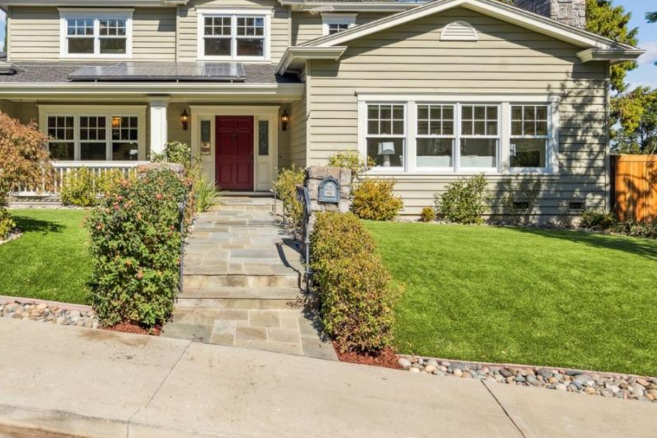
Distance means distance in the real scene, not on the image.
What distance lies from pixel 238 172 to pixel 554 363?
37.5ft

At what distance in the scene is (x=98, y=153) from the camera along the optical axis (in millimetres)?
14633

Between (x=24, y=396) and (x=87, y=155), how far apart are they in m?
12.3

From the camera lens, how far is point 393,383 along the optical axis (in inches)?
193

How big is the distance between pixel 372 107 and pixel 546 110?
425 centimetres

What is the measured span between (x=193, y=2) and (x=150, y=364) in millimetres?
13122

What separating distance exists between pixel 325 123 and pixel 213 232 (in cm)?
479

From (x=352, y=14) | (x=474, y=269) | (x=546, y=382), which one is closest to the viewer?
(x=546, y=382)

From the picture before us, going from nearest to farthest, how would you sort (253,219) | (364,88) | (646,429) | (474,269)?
(646,429)
(474,269)
(253,219)
(364,88)

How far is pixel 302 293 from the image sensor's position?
641 cm

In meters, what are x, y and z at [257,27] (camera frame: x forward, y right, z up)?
(15.26, -2.24, 5.97)

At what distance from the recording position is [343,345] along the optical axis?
5.45 meters

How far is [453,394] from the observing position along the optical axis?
4.83 meters

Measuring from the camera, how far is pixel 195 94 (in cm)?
1268

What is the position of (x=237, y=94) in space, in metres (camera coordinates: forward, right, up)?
(12.84, -2.38, 3.26)

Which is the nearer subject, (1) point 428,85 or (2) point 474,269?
(2) point 474,269

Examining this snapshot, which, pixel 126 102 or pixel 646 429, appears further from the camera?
pixel 126 102

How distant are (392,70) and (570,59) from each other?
14.1 ft

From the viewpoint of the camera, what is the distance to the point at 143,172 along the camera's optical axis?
6.93 metres

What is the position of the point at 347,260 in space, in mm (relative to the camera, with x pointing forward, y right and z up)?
(5633, 156, -410)

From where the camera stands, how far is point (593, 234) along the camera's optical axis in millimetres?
12309

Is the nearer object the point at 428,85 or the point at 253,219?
the point at 253,219

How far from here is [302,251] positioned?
772cm
